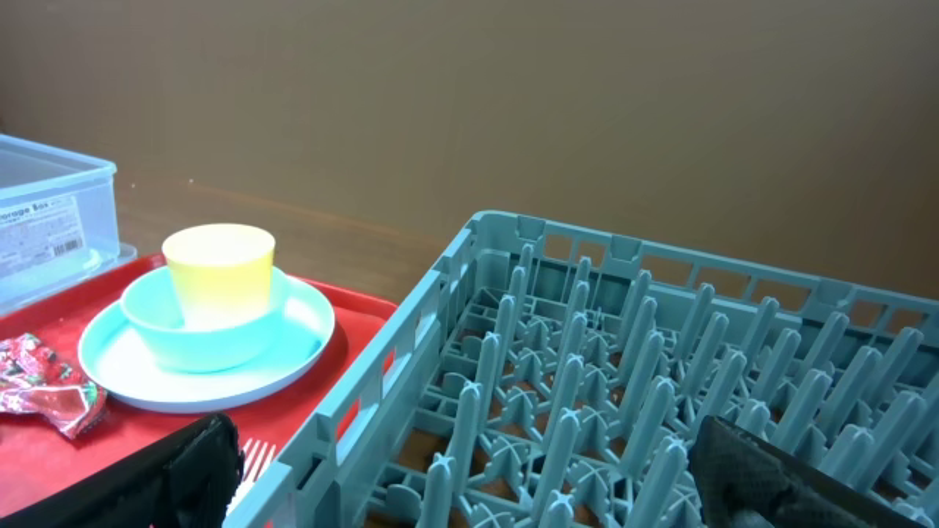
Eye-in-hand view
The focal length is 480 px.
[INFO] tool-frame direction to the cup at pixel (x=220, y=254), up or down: Down.
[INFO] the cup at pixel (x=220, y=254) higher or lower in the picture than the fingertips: Higher.
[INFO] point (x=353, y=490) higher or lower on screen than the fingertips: Lower.
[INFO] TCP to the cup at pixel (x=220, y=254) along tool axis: 261 millimetres.
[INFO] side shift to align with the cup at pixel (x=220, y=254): Left by 190 millimetres.
